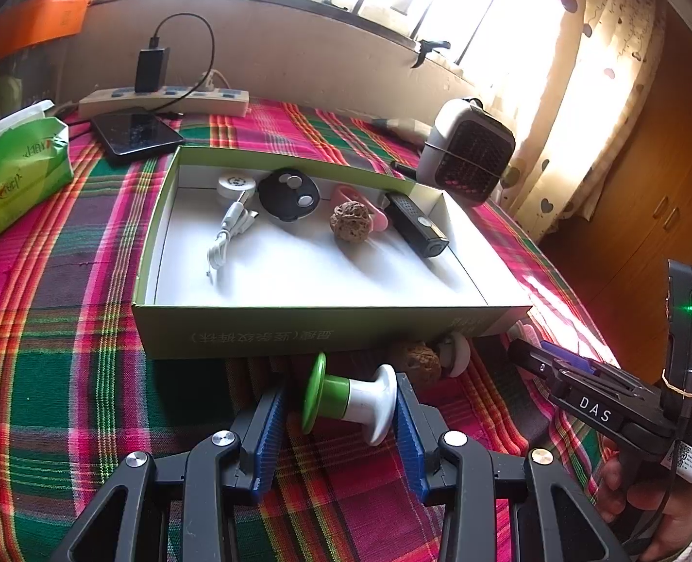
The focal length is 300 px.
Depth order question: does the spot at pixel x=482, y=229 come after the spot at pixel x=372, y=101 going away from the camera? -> no
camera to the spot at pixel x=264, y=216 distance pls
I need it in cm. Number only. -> 20.2
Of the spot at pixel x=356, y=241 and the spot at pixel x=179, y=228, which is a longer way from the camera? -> spot at pixel x=356, y=241
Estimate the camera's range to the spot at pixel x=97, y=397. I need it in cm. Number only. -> 8.5
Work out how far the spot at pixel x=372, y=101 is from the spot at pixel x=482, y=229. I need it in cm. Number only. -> 39.5
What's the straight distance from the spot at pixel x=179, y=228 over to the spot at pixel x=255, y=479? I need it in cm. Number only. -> 15.5
